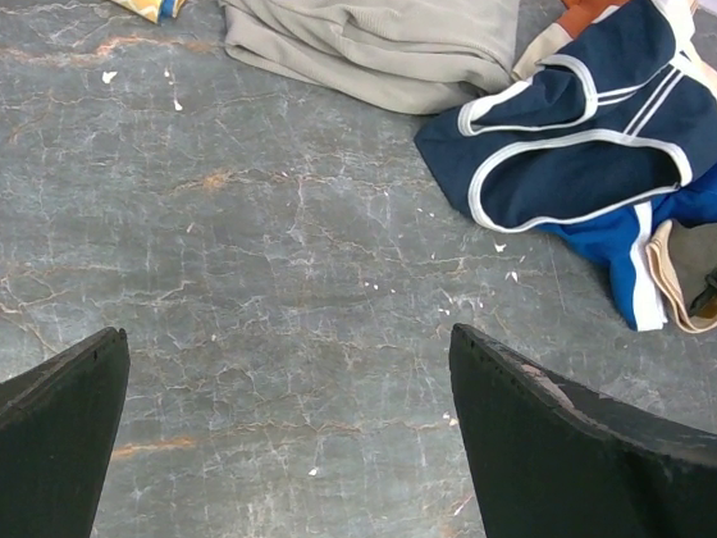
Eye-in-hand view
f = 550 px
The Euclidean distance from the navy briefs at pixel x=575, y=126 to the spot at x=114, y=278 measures 0.361 metres.
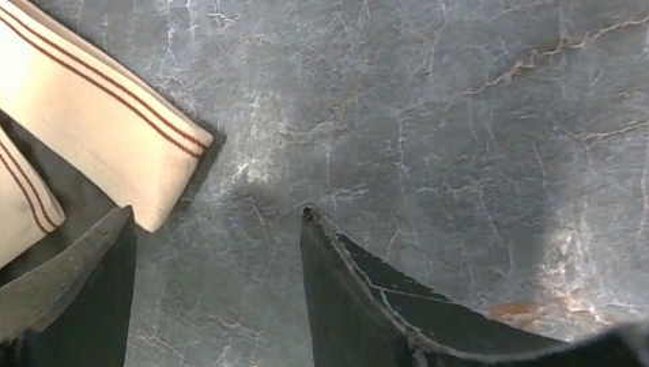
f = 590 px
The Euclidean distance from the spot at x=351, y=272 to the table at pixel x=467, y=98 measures 0.071 metres.
